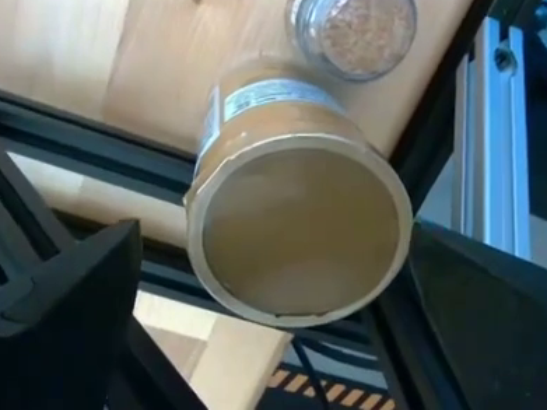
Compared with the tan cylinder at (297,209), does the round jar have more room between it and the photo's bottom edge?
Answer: yes
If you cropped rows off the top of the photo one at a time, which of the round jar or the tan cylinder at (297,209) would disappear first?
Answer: the round jar
